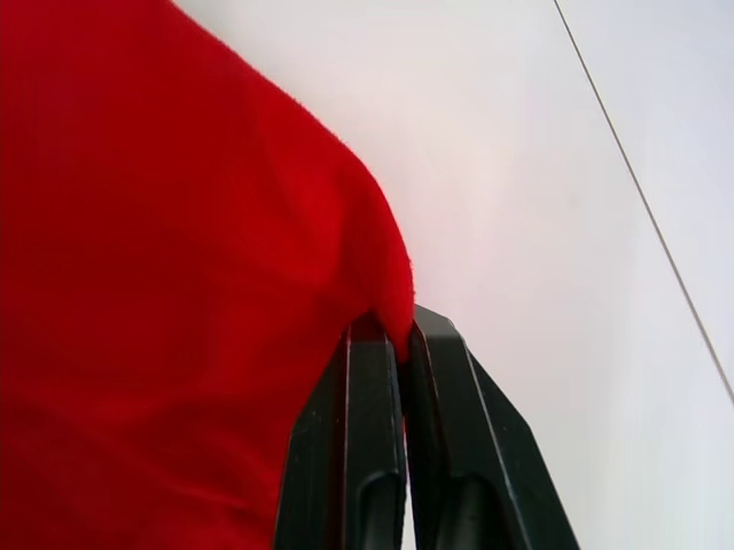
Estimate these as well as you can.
point [445, 364] observed depth (mm) = 68
closer to viewer point [631, 198] vs point [362, 421] = point [362, 421]
measured depth of point [631, 203] (mm) = 196
point [641, 140]/point [436, 521] closer to camera = point [436, 521]
point [438, 366] distance to camera (mm) = 68
point [445, 364] → point [436, 521] length (mm) = 22
spatial distance point [362, 421] to point [631, 198] (mm) = 187
